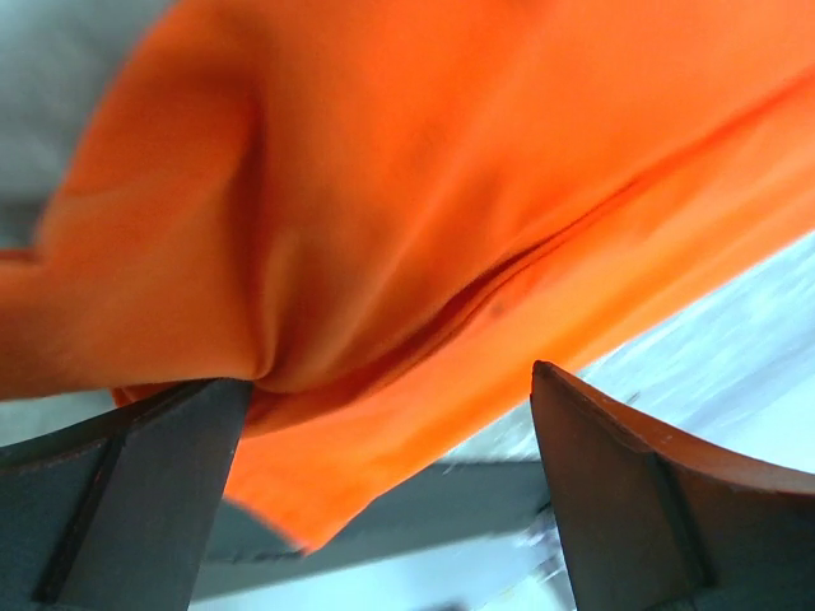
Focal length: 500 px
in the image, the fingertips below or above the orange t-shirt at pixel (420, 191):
below
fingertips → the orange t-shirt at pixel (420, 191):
5.4cm
